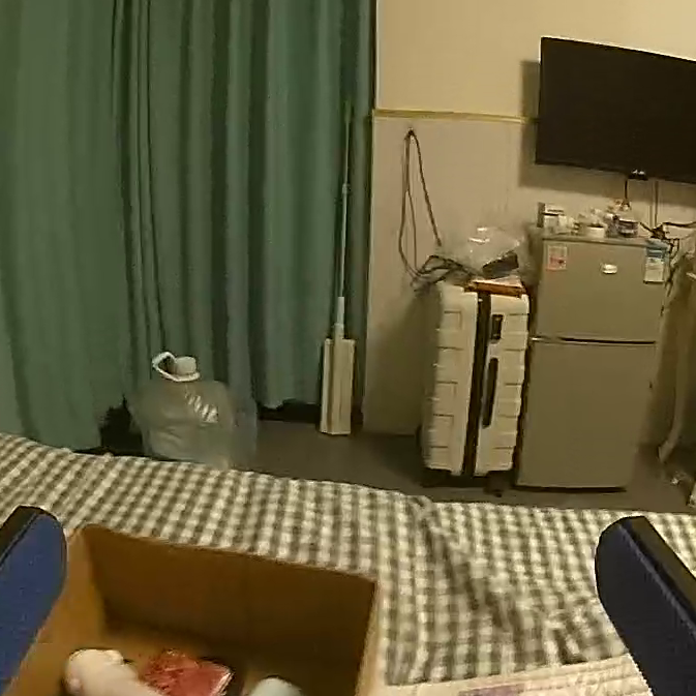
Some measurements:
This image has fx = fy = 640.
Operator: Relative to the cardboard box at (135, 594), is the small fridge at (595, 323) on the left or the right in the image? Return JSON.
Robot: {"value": "right"}
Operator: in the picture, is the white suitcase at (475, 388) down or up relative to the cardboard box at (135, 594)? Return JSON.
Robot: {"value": "up"}
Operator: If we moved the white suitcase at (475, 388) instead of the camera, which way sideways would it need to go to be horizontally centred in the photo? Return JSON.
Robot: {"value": "left"}
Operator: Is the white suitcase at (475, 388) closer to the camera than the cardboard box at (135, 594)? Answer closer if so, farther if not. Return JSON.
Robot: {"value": "farther"}
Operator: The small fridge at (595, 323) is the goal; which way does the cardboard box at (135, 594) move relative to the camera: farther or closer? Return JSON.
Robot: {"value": "farther"}
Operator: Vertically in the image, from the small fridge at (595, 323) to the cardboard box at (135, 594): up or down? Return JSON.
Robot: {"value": "down"}
